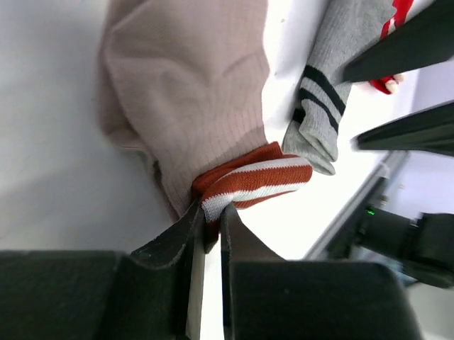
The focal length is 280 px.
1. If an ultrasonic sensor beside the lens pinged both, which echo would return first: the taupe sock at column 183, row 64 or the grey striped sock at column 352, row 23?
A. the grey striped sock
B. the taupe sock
B
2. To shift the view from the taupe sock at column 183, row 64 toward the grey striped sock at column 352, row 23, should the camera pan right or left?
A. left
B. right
B
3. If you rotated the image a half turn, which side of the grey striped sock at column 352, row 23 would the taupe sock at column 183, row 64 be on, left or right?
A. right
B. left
A
